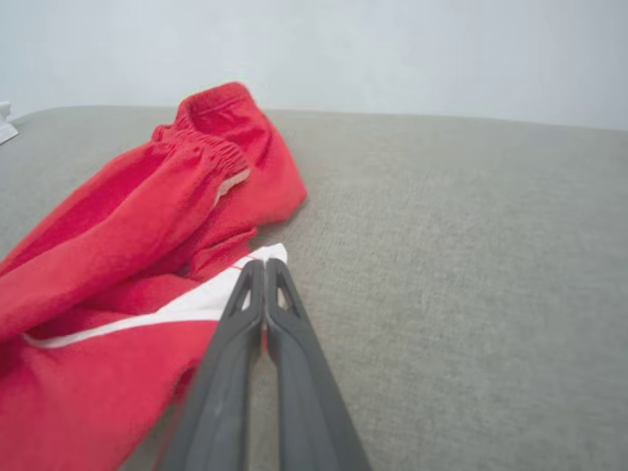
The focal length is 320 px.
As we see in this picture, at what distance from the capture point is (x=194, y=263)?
0.17 metres

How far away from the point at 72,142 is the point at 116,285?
0.30 m

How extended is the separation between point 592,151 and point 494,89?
24.0 centimetres

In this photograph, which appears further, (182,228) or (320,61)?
(320,61)

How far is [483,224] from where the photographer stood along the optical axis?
20.6 centimetres

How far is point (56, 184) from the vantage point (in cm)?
26.7

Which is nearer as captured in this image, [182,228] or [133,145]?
[182,228]

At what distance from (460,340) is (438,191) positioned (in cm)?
11.5

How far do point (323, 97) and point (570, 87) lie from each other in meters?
0.33

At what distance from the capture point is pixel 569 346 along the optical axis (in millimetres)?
146

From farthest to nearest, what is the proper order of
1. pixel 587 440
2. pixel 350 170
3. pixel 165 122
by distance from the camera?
pixel 165 122, pixel 350 170, pixel 587 440

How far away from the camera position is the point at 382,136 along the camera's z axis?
31.1cm

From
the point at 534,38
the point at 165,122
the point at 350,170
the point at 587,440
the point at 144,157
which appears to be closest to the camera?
the point at 587,440

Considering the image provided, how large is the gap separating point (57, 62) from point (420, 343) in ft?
2.89

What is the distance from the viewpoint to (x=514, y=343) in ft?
0.48

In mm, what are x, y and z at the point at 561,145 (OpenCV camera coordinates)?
(204, -74, 287)

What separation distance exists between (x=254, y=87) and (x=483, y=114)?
1.184ft

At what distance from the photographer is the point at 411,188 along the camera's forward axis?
0.24 meters

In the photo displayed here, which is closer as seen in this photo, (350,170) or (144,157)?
(144,157)

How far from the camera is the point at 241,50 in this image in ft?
1.75

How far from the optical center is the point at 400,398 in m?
0.13

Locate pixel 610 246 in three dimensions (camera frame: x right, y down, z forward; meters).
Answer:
(0.165, 0.006, 0.190)

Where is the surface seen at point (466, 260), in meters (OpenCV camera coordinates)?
(0.083, 0.014, 0.184)
